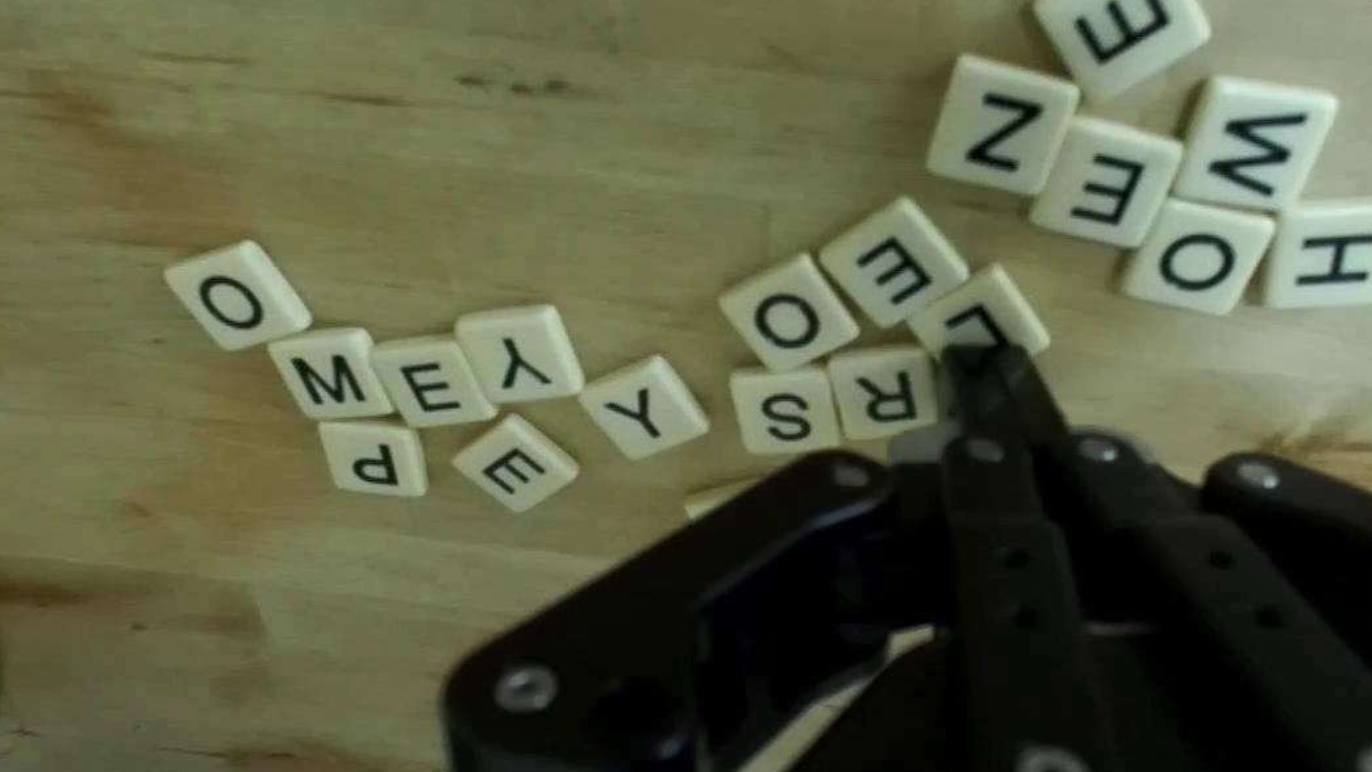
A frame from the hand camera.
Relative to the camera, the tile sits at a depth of 7 inches.
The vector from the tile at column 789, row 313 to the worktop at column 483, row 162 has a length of 2 inches.
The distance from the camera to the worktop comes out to 6 inches.
